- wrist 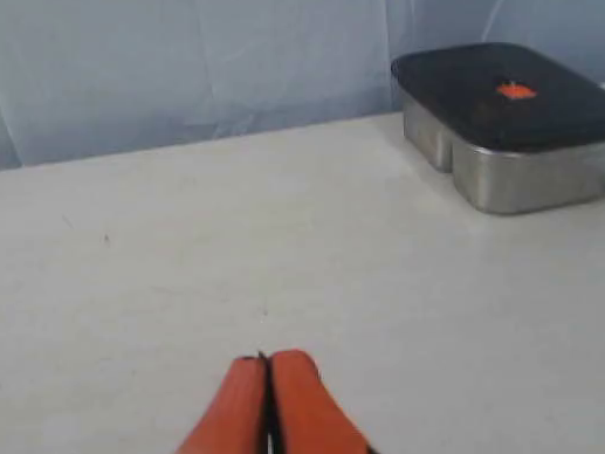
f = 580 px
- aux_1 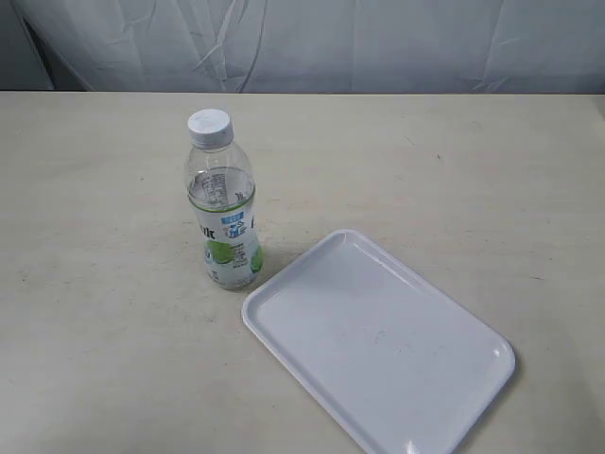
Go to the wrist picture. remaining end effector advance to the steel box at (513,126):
38.8 cm
